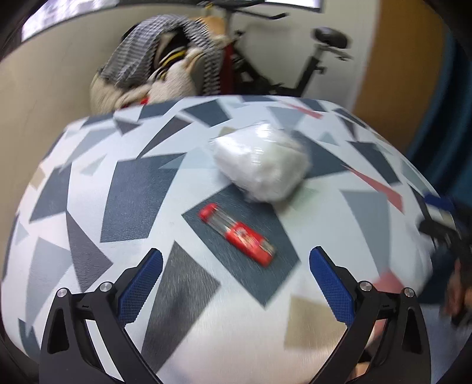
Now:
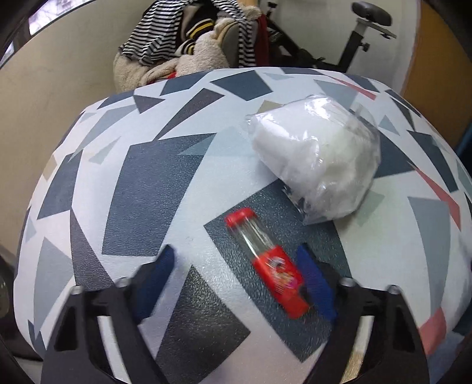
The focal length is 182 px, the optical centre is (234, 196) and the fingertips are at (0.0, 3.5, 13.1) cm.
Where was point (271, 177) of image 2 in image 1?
[228, 181]
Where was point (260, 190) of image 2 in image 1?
[221, 190]
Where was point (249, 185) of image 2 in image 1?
[212, 187]
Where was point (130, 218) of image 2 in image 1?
[124, 214]
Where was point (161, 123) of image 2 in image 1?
[142, 144]
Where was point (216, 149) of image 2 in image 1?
[187, 164]
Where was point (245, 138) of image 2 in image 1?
[208, 155]
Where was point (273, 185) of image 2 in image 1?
[230, 187]
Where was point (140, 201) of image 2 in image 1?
[130, 201]
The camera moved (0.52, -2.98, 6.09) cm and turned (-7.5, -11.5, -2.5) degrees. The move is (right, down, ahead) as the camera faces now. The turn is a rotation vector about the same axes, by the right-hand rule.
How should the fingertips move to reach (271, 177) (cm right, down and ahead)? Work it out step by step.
Match in image 1: (228, 181)
Lens distortion: small
Without the rotation = (228, 181) rotated by (7.5, 11.5, 2.5) degrees = (266, 157)
Parallax in y = 157 − 177 = -20 px
Pixels from centre = 157 − 196 = -39 px
Depth = (focal length × move down − pixels from centre × move ahead) / parallax = (182 × (-2.98) − (-39) × 6.09) / (-20) = (-542.36 − (-237.51)) / (-20) = -304.85 / (-20) = 15.2 cm
Right of the camera = (x − centre x) × depth / focal length = (271 − 234) × 15.2 / 182 = 3.1 cm
Down from the camera = (y − centre y) × depth / focal length = (177 − 196) × 15.2 / 182 = -1.6 cm
From the fingertips = (right, down, depth) − fingertips = (3.1, -1.6, 15.2) − (0.0, 3.5, 13.1) = (3.1, -5.1, 2.1) cm
Between the fingers? no
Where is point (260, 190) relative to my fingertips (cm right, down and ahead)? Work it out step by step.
Match in image 1: (221, 190)
Lens distortion: small
Without the rotation = (221, 190) rotated by (7.5, 11.5, 2.5) degrees = (259, 166)
Parallax in y = 166 − 190 = -24 px
Pixels from centre = 166 − 196 = -30 px
Depth = (focal length × move down − pixels from centre × move ahead) / parallax = (182 × (-2.98) − (-30) × 6.09) / (-24) = (-542.36 − (-182.7)) / (-24) = -359.66 / (-24) = 15.0 cm
Right of the camera = (x − centre x) × depth / focal length = (260 − 234) × 15.0 / 182 = 2.1 cm
Down from the camera = (y − centre y) × depth / focal length = (190 − 196) × 15.0 / 182 = -0.5 cm
From the fingertips = (right, down, depth) − fingertips = (2.1, -0.5, 15.0) − (0.0, 3.5, 13.1) = (2.1, -4.0, 1.9) cm
Between the fingers? no
